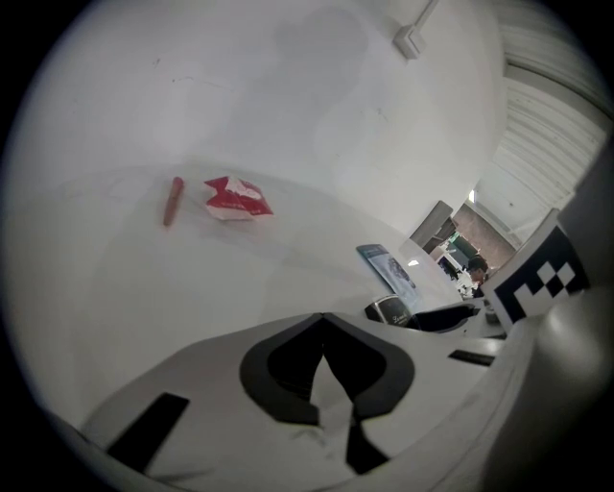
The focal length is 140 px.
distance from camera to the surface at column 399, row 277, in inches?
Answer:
10.1 inches.
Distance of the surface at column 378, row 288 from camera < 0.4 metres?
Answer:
Yes.
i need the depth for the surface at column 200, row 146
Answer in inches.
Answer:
9.2 inches.
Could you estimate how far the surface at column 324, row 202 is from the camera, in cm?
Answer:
39.3 centimetres.
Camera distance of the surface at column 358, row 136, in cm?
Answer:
36.8 centimetres.
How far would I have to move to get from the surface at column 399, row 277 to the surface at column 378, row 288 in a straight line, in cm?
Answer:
8.4 centimetres.
